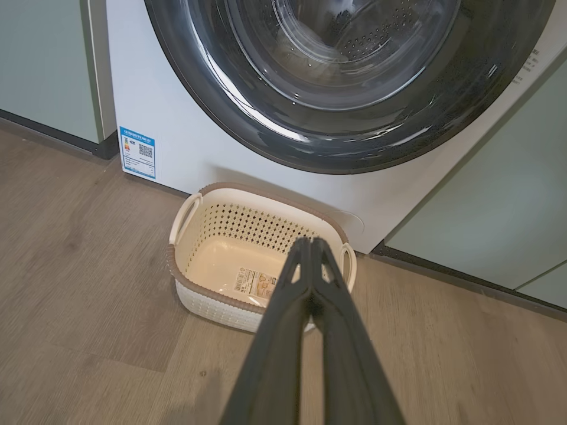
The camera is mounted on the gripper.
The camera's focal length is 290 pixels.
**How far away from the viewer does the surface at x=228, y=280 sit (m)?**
0.598 meters

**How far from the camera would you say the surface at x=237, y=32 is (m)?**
0.422 meters

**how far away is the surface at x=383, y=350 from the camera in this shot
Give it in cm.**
60.5 centimeters

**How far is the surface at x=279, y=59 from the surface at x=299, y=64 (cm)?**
3.1 centimeters

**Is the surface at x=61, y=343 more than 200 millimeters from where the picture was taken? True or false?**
True

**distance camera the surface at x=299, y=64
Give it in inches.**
17.3 inches

